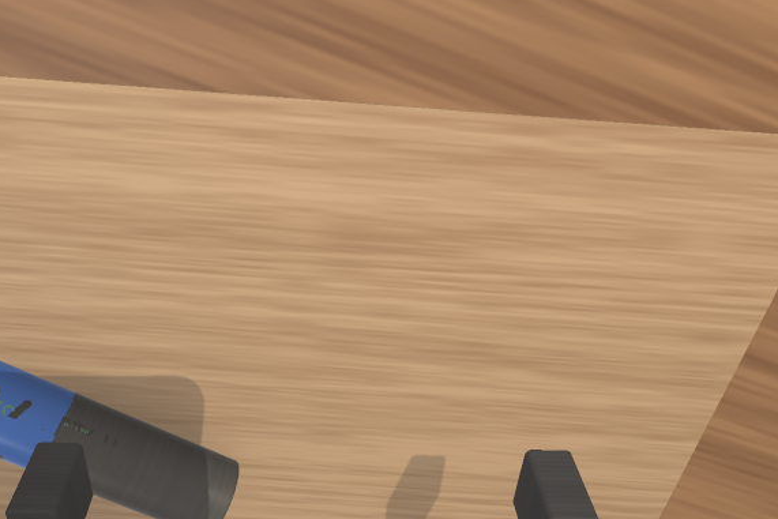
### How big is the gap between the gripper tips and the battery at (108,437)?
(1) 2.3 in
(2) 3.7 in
(1)

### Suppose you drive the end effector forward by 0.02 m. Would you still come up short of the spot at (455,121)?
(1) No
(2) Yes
(2)

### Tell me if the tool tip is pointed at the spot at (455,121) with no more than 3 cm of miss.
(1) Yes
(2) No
(2)

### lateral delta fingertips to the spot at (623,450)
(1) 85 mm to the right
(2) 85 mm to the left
(1)

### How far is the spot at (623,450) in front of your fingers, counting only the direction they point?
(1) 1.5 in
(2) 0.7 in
(1)

